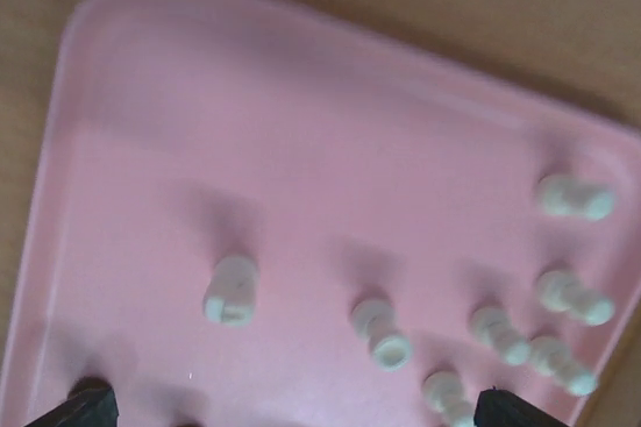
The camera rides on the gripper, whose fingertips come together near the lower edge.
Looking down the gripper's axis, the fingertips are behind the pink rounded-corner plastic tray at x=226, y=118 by 9.1cm.
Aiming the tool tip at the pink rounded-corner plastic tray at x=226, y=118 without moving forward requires 2.5cm left and 4.8cm up.
